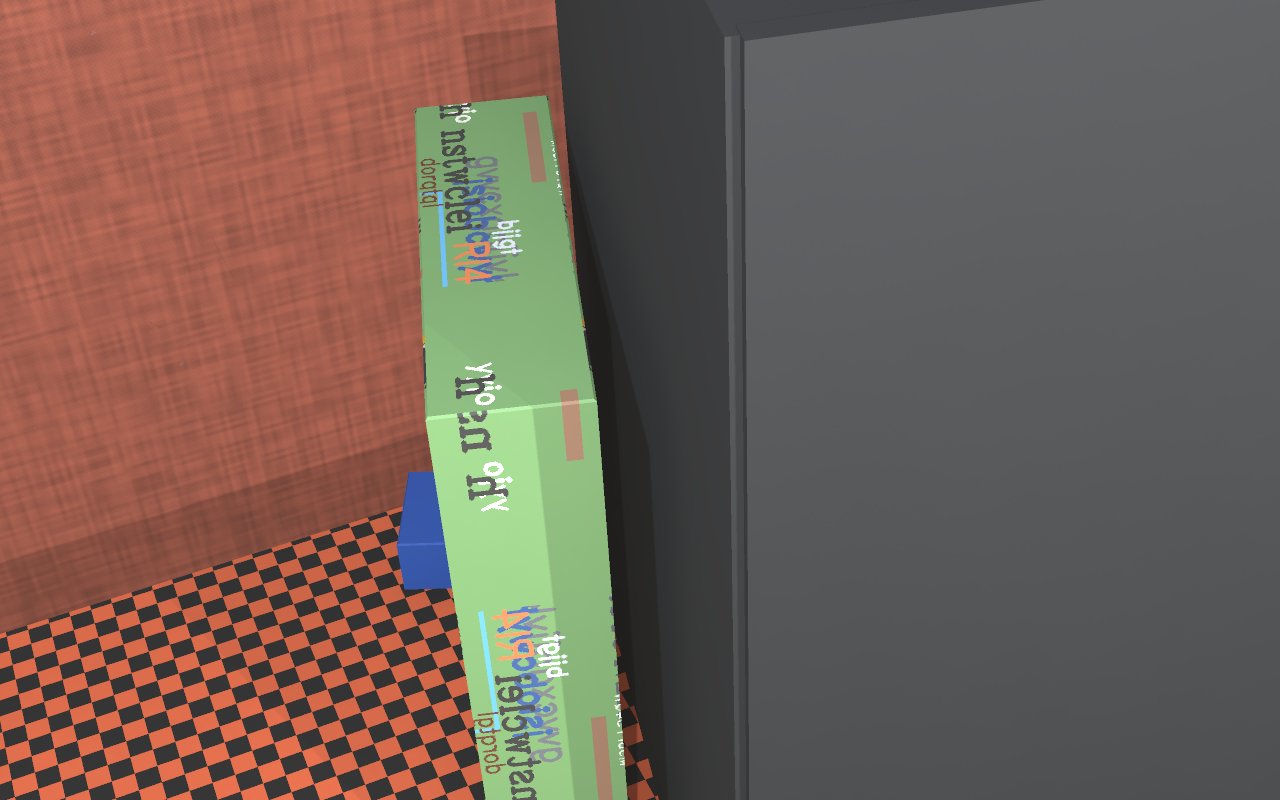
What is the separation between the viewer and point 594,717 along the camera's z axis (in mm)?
626

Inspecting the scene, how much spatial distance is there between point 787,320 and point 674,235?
71 millimetres

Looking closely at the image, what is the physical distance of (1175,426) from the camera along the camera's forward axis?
0.47 meters

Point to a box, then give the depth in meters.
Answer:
(517, 451), 0.543 meters

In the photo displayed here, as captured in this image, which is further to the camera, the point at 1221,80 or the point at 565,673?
the point at 565,673

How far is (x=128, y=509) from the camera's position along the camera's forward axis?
3.832 ft

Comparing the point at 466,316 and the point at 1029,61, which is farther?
the point at 466,316

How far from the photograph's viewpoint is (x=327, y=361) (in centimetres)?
116.5

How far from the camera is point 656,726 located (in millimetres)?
734

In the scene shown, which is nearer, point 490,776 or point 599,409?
point 490,776

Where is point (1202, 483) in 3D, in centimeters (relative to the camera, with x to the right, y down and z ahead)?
(15.9, 2.4, 48.9)

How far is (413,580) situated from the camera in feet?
2.88

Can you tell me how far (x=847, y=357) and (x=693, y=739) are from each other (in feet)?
0.76

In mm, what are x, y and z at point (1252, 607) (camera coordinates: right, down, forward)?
(187, 63, 527)

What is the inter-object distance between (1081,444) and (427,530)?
18.20 inches

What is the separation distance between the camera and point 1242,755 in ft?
1.89

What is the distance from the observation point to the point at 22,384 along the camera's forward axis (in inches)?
42.53

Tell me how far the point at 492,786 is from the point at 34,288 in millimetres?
551
